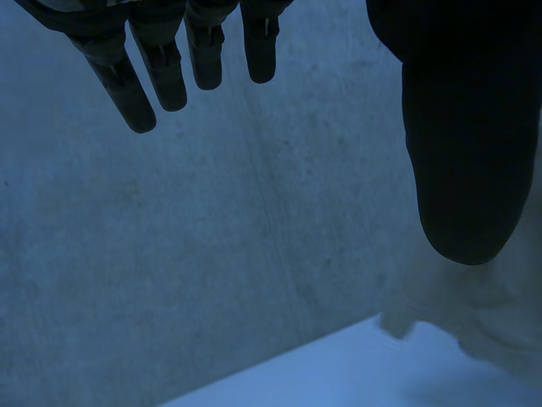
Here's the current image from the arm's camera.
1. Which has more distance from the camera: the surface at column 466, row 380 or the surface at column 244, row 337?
The surface at column 244, row 337
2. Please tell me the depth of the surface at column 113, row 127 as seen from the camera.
625 millimetres
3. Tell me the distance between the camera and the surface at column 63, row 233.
597 millimetres
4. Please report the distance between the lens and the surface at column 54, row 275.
591 millimetres
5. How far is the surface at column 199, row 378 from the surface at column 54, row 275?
332 millimetres
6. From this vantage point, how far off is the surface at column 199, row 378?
650 millimetres
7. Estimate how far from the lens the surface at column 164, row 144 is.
649 millimetres
